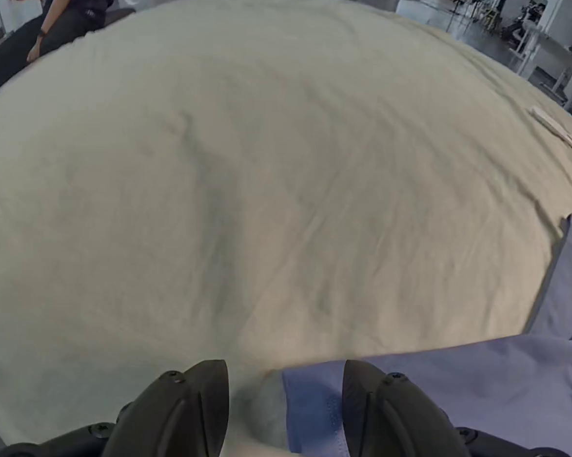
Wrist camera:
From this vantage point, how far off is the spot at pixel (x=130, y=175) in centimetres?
~19.1 cm.
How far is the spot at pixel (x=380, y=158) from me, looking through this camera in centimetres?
~22.4 cm.
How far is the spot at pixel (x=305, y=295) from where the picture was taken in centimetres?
~15.1 cm.
